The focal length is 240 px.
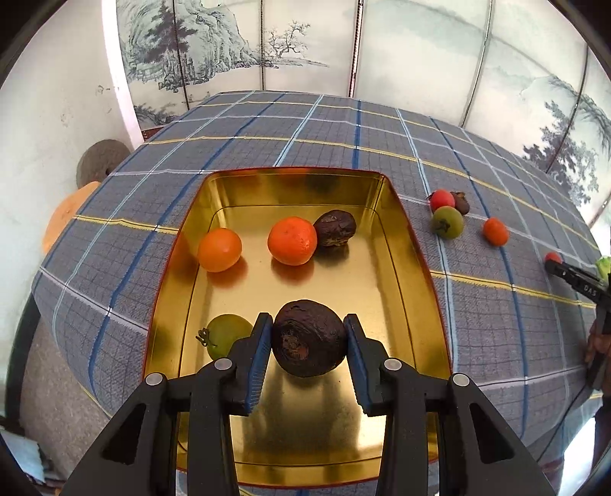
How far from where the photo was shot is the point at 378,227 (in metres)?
0.226

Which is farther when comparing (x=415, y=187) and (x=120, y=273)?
(x=415, y=187)

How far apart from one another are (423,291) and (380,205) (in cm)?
10.7

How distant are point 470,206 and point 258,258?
292 millimetres

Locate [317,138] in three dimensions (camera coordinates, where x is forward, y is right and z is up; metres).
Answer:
(0.346, 0.018, 0.195)

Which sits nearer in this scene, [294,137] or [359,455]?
[359,455]

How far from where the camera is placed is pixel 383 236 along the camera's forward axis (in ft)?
0.716

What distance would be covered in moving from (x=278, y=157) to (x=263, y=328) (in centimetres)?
27.2

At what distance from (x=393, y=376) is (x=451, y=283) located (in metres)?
0.168

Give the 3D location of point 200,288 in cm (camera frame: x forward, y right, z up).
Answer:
(18.2, -9.0, -2.5)

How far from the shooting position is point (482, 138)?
490 mm

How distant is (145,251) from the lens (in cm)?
20.4

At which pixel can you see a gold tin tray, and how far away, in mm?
(414, 267), 160 mm

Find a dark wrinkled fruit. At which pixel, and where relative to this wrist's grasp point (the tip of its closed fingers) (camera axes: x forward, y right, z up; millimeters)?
(308, 338), offset (-29, 1, -1)

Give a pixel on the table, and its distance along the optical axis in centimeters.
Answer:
(496, 305), 17.8 centimeters

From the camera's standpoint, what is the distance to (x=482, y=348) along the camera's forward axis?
154 mm

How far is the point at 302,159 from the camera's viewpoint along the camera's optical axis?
0.303 meters

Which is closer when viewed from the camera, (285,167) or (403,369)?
(403,369)

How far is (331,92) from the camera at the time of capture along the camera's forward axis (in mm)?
801

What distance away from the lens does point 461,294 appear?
0.186 metres
